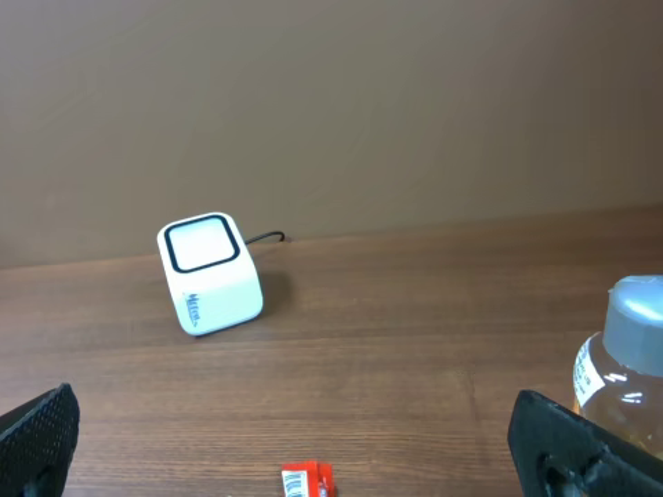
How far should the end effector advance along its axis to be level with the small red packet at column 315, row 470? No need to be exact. Measured along the approach axis, the fingertips are short of the small red packet at column 315, row 470 by 13 cm.
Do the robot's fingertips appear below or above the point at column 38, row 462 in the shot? The robot's fingertips appear above the point at column 38, row 462 in the shot.
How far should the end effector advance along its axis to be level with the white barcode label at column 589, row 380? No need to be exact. Measured along the approach axis, the fingertips are short of the white barcode label at column 589, row 380 by 9 cm.
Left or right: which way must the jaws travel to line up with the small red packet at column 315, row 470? For alignment with the small red packet at column 315, row 470, the direction of travel is right.
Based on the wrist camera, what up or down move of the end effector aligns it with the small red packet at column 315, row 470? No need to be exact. Viewed through the wrist-mounted camera, the small red packet at column 315, row 470 is displaced vertically from the gripper's boresight by 18 cm down.
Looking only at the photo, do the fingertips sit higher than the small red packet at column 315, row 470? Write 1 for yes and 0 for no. 1.
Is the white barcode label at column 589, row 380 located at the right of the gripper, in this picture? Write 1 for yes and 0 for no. 1
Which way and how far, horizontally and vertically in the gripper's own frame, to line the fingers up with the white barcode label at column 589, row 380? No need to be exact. Aligning the claw with the white barcode label at column 589, row 380 in the gripper's own frame takes 14 cm right and 7 cm down.
